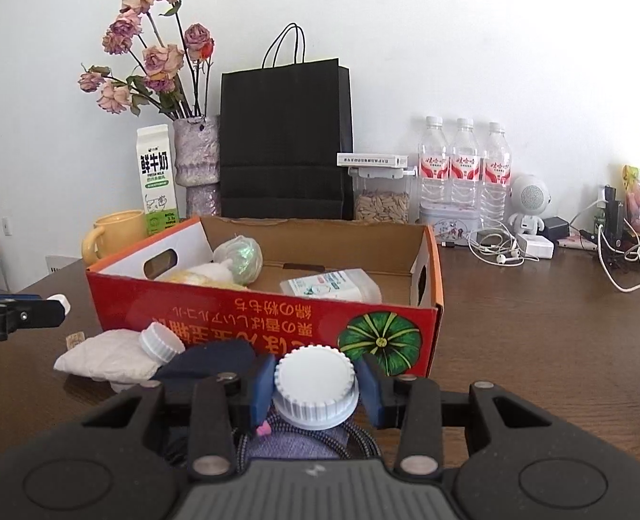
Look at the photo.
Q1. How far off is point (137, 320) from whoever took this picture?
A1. ~29.9 cm

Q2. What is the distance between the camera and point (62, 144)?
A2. ~93.6 cm

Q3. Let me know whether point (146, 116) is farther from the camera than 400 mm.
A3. yep

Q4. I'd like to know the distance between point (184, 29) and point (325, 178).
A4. ~57.1 cm

